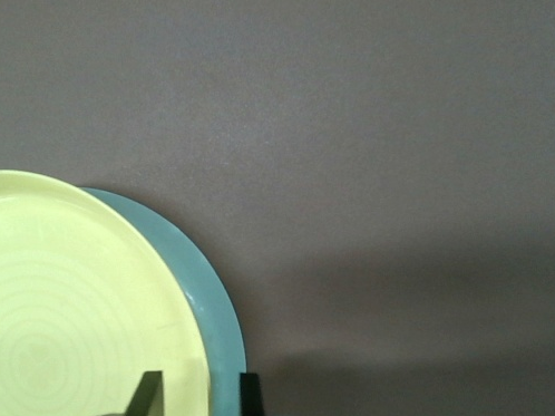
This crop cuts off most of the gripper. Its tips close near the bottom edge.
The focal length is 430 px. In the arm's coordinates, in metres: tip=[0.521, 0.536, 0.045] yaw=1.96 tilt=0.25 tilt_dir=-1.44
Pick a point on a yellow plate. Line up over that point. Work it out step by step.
Yellow plate: at (23, 307)
Going straight down, the gripper lands at: (212, 386)
Offset right in the picture: about -0.104 m
Offset up in the picture: about 0.025 m
Picture right, in the arm's axes = (cos(yaw), sin(yaw)) = (cos(1.96), sin(1.96)) = (-0.379, 0.925)
Picture up, in the arm's axes = (-sin(yaw), cos(yaw)) = (-0.925, -0.379)
Move = offset right * picture right + offset up * picture up = -0.104 * (-0.379, 0.925) + 0.025 * (-0.925, -0.379) = (0.016, -0.106) m
New position = tip + move = (0.521, 0.536) + (0.016, -0.106) = (0.537, 0.430) m
Distance to move = sqrt(0.016^2 + (-0.106)^2) = 0.107 m
Lined up before the move (within 0.02 m)? 0.107 >= 0.02, so no
